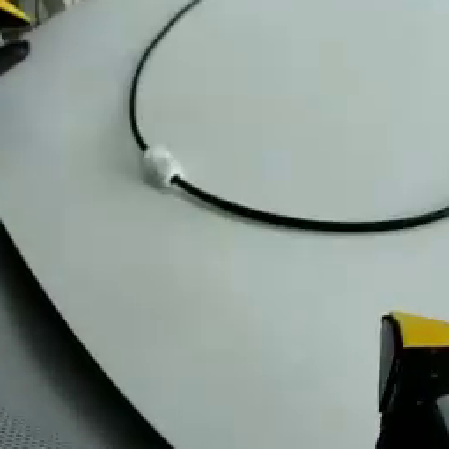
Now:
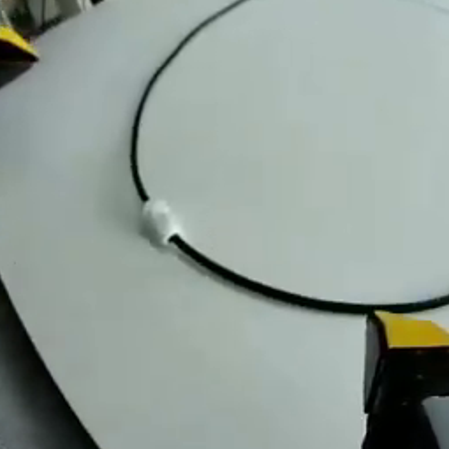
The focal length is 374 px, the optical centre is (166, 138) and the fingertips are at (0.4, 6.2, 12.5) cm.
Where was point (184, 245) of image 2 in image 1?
[185, 184]
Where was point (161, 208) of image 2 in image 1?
[161, 154]
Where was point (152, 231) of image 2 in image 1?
[153, 175]
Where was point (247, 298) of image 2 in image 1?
[246, 226]
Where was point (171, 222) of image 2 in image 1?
[172, 165]
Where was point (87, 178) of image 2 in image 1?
[88, 139]
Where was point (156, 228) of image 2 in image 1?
[158, 170]
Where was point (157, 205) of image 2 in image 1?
[157, 151]
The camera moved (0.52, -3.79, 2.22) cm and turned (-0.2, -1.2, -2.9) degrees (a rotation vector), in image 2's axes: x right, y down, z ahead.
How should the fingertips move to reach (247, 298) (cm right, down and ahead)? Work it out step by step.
In image 1: (246, 226)
Lens distortion: too large to triangulate
Depth by eye ~ 20.1 cm
Right of the camera ~ 4.7 cm
Down from the camera ~ 9.3 cm
Offset = (right, down, depth) - fingertips = (4.7, 9.3, 20.1) - (0.4, 6.2, 12.5) = (4.3, 3.1, 7.6) cm
Would the fingertips close on that exact spot? no
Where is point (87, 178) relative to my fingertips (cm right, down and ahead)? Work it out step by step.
In image 1: (88, 139)
Lens distortion: small
Corrected for the turn = (88, 139) rotated by (0.2, 1.2, 2.9) degrees = (96, 134)
Parallax in y = 134 - 178 = -44 px
Pixels from centre = 134 - 138 = -4 px
Depth = (focal length * move down - pixels from centre * move ahead) / parallax = (374 * (-3.79) - (-4) * 2.22) / (-44) = (-1417.46 - (-8.88)) / (-44) = -1408.58 / (-44) = 32.0 cm
Right of the camera ~ -7.0 cm
Down from the camera ~ 3.5 cm
Offset = (right, down, depth) - fingertips = (-7.0, 3.5, 32.0) - (0.4, 6.2, 12.5) = (-7.4, -2.7, 19.5) cm
Would the fingertips close on that exact spot? no
